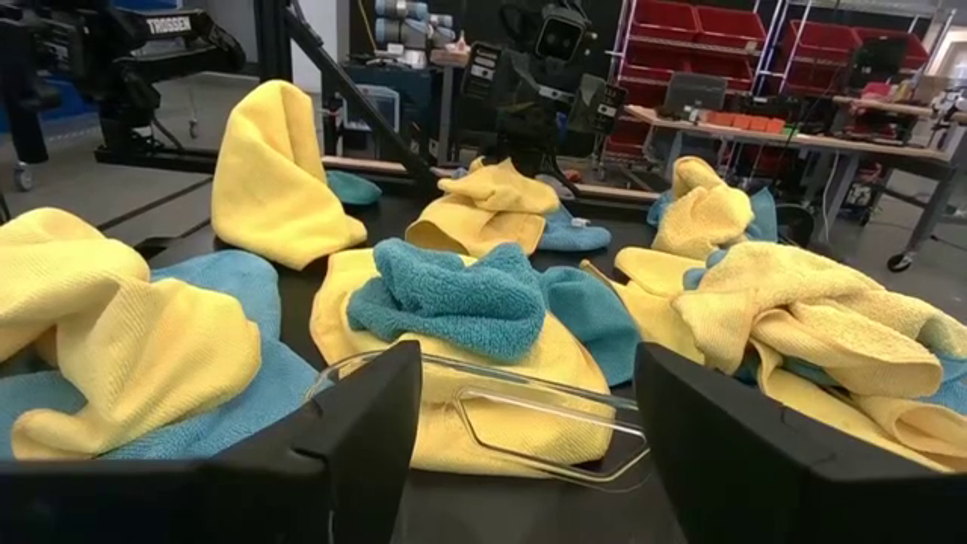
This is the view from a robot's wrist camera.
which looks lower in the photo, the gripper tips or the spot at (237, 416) the spot at (237, 416)
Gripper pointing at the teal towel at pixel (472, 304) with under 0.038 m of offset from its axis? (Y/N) N
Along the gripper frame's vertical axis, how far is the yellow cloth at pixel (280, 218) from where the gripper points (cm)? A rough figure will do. 6 cm down
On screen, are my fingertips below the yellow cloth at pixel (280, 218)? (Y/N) Y
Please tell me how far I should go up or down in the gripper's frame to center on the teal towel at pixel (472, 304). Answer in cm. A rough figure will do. 6 cm down
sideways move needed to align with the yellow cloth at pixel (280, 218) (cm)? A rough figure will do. 22 cm to the left
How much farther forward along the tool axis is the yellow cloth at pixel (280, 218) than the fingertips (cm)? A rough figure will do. roughly 38 cm
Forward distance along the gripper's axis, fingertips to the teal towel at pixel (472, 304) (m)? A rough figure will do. roughly 0.17 m
